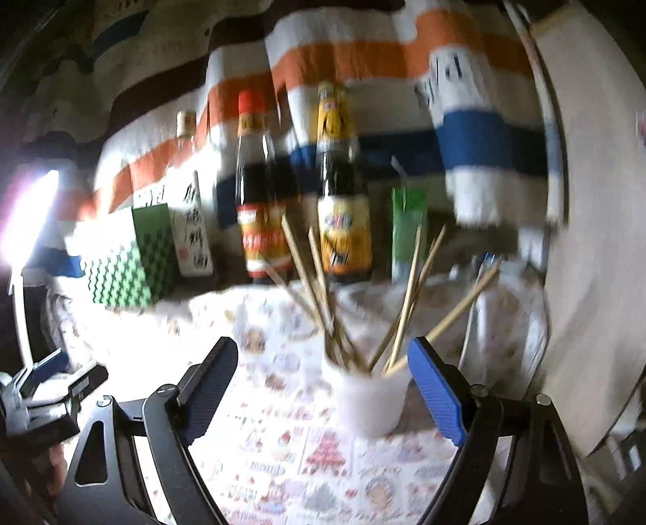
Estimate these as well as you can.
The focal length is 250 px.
Input: Checking: how far is the white cup at 370,398 from my camera right now? Roughly is fine.
Output: 8 in
Input: Can you tell me whether the surface at 479,391 or the surface at 442,250 is closer to the camera?
Output: The surface at 479,391
Input: Quick sanity check: the surface at 373,393 more than 4.3 in out from the camera? (Y/N)
Output: Y
Input: The surface at 500,184 closer than the surface at 143,353? (Y/N)
Output: Y
Input: I want to know how far the surface at 375,360 is from the camera. Roughly is fine.
Output: 10 in
